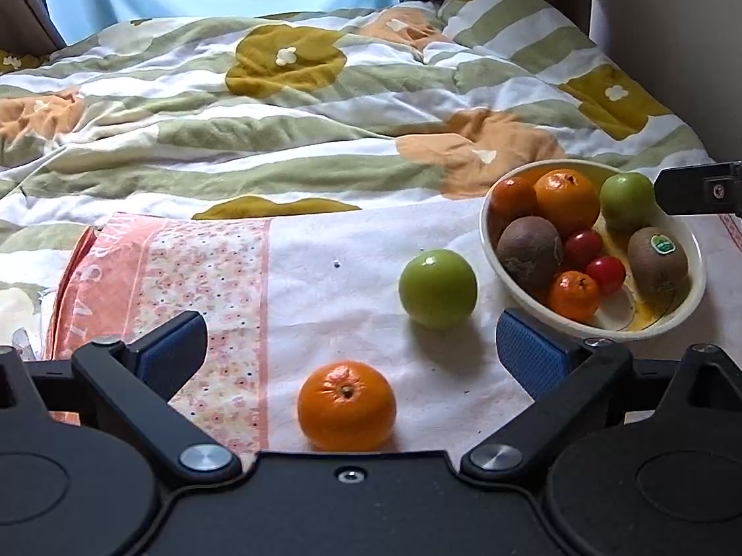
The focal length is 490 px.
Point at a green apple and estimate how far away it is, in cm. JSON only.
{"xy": [437, 281], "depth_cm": 32.7}
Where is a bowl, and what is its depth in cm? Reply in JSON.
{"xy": [679, 230], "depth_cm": 36.9}
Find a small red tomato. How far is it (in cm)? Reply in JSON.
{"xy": [606, 269], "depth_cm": 34.1}
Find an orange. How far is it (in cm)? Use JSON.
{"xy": [345, 403], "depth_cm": 26.2}
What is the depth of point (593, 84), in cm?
95.1
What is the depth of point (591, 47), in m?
1.034
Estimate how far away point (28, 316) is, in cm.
58.2
